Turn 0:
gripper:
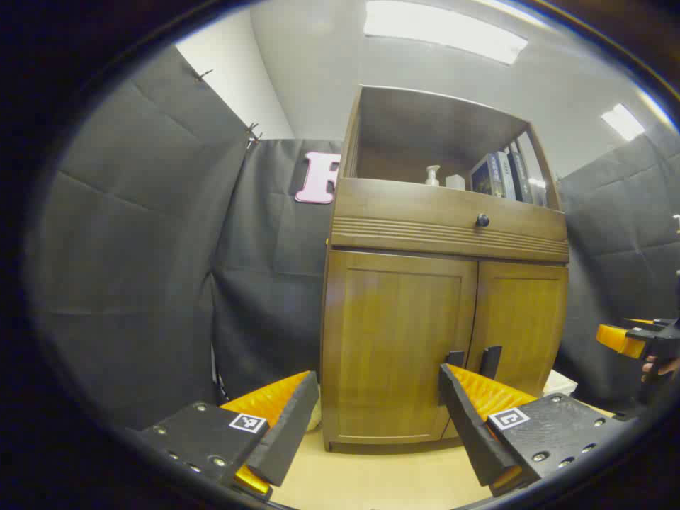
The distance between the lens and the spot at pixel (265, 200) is 1.130 meters.
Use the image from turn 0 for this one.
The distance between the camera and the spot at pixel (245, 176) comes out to 1.144 meters.
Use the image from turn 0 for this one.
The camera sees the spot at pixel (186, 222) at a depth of 0.830 meters.
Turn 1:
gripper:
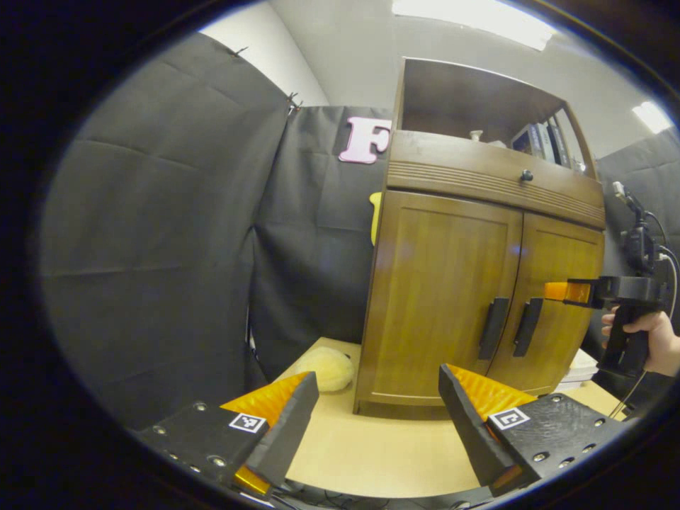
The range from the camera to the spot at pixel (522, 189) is 0.368 meters.
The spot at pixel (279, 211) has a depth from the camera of 1.147 meters.
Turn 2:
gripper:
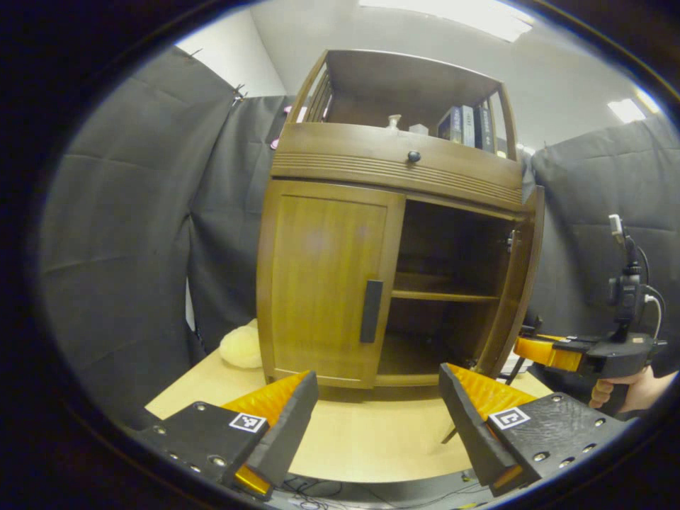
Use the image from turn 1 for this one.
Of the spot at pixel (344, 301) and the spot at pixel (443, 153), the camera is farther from the spot at pixel (344, 301).
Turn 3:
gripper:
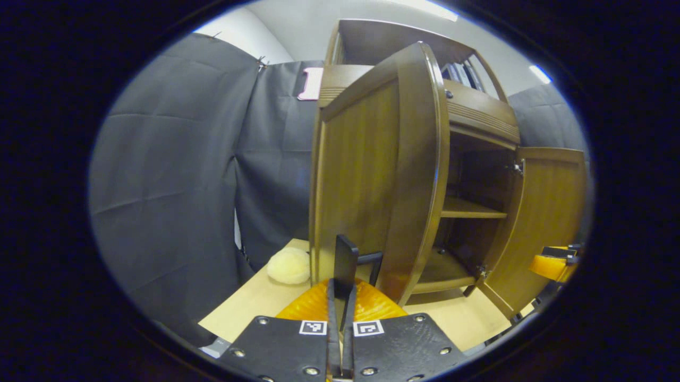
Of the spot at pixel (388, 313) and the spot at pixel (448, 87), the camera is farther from the spot at pixel (448, 87).
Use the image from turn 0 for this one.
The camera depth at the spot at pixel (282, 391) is 0.113 meters.
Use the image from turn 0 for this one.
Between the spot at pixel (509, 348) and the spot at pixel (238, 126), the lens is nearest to the spot at pixel (509, 348).
